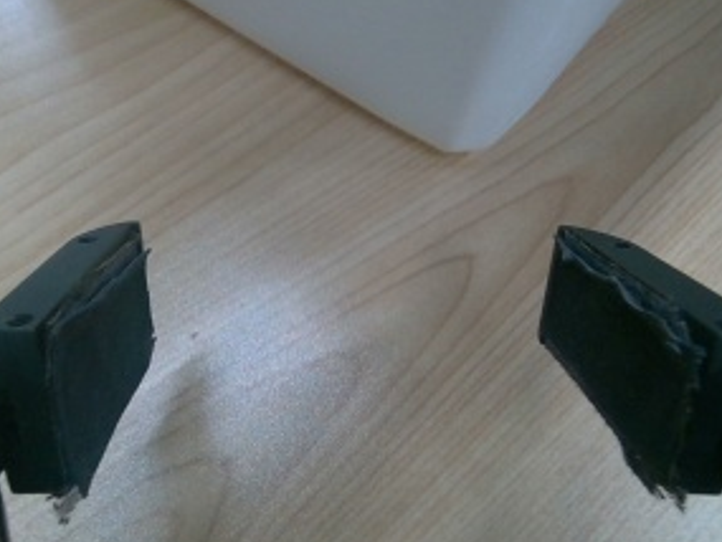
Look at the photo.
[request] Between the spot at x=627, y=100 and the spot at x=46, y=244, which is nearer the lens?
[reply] the spot at x=46, y=244
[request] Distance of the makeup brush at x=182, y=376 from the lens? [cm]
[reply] not in frame
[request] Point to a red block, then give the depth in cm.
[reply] not visible
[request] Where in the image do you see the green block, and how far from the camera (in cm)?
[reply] no green block in this image
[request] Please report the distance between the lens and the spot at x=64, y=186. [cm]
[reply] around 14.0cm
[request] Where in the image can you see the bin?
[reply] x=459, y=82
